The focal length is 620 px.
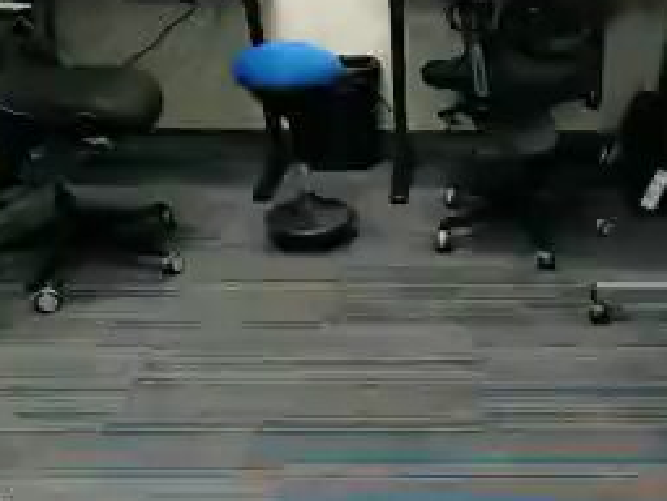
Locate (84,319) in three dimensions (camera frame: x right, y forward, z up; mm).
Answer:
(-717, 1991, -217)

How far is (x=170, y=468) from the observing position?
138.9 cm

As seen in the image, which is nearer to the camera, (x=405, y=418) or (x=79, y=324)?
(x=405, y=418)

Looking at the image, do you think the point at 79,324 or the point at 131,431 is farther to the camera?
the point at 79,324

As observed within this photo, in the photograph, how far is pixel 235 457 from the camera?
139.5 cm

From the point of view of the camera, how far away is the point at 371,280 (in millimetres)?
2066

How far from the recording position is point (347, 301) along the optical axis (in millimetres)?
1961

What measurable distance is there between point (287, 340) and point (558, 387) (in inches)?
30.15

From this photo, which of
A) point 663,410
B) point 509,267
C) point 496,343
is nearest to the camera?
point 663,410

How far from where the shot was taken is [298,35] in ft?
9.820

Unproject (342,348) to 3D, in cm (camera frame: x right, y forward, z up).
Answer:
(2.4, 173.6, -26.7)

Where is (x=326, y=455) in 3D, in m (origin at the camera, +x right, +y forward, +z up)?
(-0.021, 1.367, -0.454)

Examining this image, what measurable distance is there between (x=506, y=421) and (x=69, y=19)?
8.586 ft

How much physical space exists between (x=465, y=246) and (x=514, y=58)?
61.4cm

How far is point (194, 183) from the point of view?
9.496 feet

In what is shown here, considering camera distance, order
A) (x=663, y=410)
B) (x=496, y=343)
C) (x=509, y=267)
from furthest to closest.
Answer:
(x=509, y=267)
(x=496, y=343)
(x=663, y=410)

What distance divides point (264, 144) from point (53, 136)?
1394 millimetres

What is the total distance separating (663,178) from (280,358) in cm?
157.3

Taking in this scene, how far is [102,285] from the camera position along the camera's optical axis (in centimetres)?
217.1

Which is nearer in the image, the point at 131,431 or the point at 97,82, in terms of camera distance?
the point at 131,431

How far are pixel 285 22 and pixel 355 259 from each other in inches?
48.88

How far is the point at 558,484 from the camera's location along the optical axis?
1199 mm

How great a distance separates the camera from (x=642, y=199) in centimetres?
232.5
